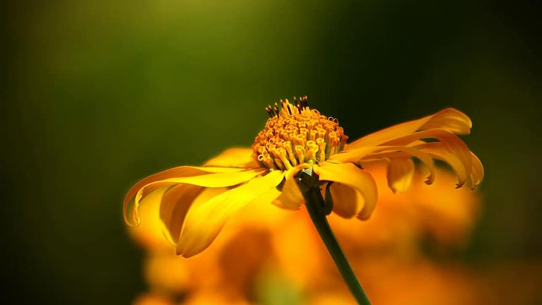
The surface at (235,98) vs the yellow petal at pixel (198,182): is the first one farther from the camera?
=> yes
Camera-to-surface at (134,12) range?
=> 22.5cm
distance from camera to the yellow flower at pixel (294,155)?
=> 16.7cm
